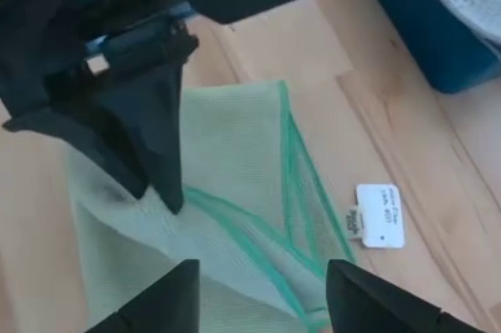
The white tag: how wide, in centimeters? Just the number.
4.4
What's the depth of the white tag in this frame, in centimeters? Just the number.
31.9
